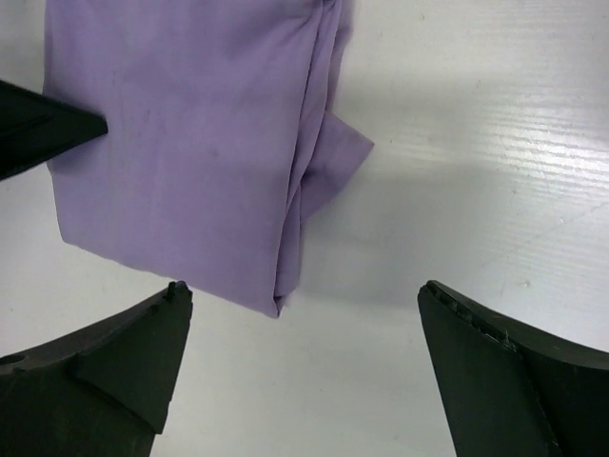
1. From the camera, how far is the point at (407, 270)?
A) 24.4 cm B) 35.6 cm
A
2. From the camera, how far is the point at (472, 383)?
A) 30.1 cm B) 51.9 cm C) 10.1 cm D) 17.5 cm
C
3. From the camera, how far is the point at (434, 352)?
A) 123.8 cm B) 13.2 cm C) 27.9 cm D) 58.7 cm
B
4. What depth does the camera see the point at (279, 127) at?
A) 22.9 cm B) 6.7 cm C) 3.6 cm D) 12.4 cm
A
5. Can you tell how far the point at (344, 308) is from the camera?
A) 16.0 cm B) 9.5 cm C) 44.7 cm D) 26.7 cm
D
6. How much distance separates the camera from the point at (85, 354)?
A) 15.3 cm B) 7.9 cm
B
